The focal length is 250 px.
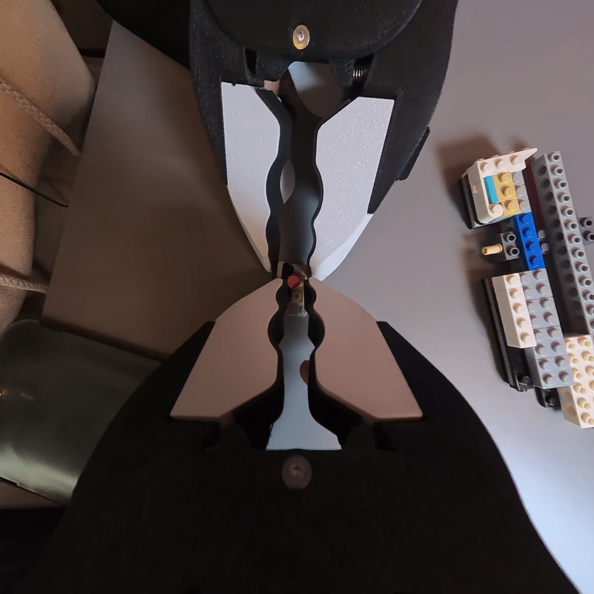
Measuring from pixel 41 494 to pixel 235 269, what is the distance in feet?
0.673

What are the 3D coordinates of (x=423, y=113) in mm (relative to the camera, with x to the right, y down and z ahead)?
(44, -64, 87)

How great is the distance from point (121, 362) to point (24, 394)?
0.241 ft

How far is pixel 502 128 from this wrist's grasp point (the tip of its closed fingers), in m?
0.165

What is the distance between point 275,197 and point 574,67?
8.17 inches

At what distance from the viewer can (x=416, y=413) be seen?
0.211 feet

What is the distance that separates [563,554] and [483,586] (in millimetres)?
195

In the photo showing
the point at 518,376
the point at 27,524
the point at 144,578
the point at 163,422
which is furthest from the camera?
the point at 27,524

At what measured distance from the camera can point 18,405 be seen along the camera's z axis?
0.565ft

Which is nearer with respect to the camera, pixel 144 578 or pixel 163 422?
pixel 144 578

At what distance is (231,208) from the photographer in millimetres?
177

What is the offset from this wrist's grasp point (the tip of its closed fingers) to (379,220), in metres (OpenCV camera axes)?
(0.055, -0.043, 0.021)

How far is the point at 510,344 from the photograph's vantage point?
0.142 m

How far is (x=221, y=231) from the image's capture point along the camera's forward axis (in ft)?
0.581

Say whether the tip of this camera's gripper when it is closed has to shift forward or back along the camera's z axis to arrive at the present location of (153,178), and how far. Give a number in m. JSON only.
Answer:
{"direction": "forward", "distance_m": 0.041}

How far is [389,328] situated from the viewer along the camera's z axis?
0.092m

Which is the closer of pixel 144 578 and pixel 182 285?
pixel 144 578

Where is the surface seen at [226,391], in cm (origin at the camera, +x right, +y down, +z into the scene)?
(-2.0, 2.6, 7.0)

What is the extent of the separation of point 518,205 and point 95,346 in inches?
10.91

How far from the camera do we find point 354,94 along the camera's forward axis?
9.4cm

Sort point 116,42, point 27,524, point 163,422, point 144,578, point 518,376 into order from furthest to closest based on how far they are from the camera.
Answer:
point 116,42, point 27,524, point 518,376, point 163,422, point 144,578

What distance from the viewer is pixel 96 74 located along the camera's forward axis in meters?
0.201

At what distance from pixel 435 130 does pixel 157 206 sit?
200 millimetres

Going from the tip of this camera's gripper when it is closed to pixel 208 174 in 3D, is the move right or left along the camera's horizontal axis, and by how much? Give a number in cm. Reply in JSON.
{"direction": "left", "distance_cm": 6.4}

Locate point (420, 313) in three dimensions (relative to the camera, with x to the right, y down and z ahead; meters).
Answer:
(0.079, 0.011, 0.159)

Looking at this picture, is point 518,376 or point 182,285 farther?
point 182,285

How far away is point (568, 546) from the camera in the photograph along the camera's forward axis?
0.469 feet
